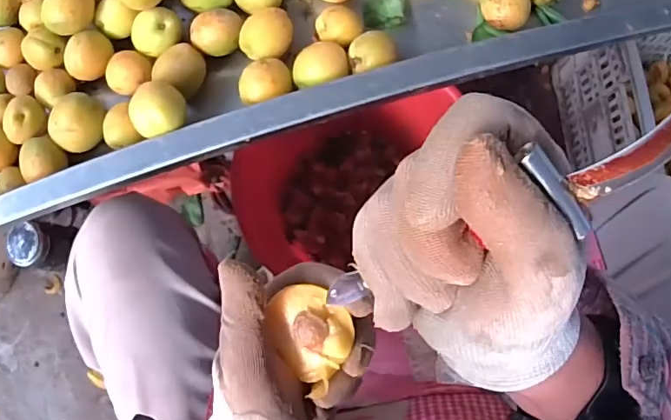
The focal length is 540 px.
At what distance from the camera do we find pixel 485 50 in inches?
16.55

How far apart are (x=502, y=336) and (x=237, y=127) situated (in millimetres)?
284

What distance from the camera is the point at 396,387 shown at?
0.360 meters

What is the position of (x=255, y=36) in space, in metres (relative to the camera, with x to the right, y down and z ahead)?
(-0.067, -0.147, 0.433)

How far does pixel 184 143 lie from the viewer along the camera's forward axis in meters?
0.401

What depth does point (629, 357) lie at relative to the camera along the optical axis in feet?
0.672

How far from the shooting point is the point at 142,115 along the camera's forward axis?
1.320 ft

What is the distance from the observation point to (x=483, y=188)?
14.3 centimetres

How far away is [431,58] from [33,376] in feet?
2.735

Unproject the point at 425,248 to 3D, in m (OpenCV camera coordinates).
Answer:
(0.030, 0.013, 0.179)

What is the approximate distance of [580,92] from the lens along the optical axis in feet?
2.642

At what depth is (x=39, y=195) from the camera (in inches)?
15.57

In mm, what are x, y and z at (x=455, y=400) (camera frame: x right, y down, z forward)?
(80, 125, 331)

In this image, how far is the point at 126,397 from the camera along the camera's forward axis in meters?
0.396

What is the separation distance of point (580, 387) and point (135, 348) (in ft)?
1.074

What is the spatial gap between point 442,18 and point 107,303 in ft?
1.284
